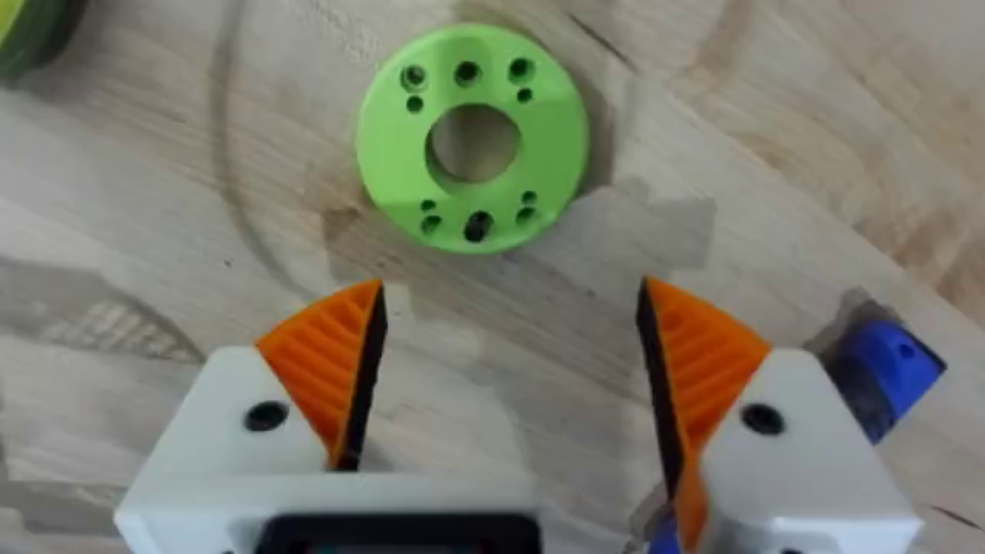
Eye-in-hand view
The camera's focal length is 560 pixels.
Question: How far back from the lens is the green disc seen at (473, 63)? Tell me briefly.
Answer: Close to 8.0 inches.

Question: I'm about to grab the green disc seen at (473, 63). How wide is it? Tell me briefly.
Answer: roughly 3.4 inches

